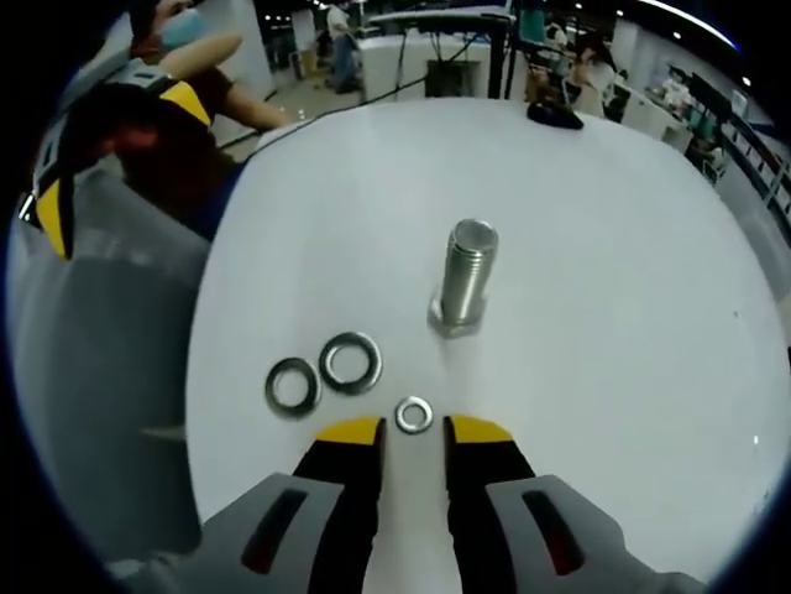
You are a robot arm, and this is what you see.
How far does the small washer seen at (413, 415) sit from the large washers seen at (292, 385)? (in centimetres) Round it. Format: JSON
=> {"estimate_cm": 7}
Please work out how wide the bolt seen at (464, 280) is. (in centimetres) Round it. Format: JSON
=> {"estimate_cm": 2}
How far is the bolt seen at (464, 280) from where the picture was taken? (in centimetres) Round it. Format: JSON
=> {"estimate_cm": 11}
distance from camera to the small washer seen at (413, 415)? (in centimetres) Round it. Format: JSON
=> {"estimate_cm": 13}
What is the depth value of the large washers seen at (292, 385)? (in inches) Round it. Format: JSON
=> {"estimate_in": 5}
